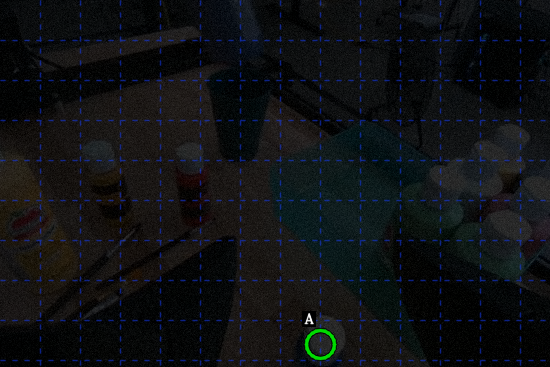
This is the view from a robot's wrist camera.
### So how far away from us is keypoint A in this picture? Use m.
Keypoint A is at a depth of 0.226 meters.

